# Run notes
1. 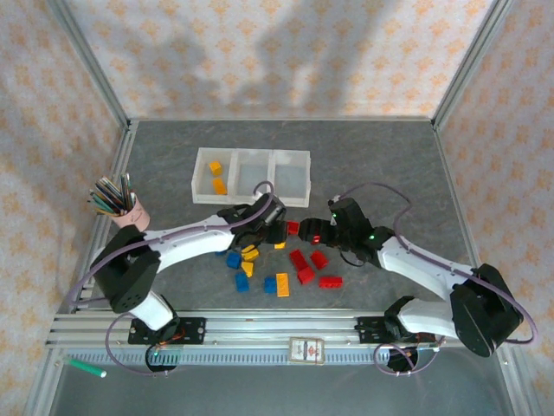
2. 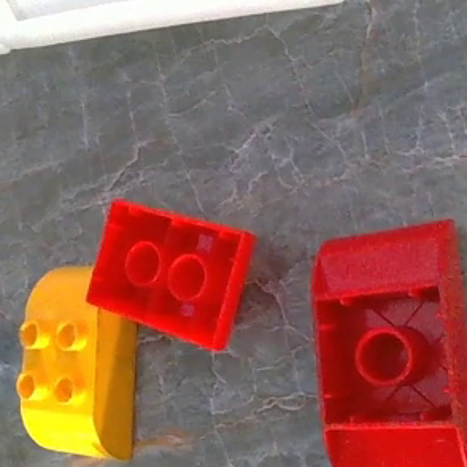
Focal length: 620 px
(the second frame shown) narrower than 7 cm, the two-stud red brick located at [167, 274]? Yes.
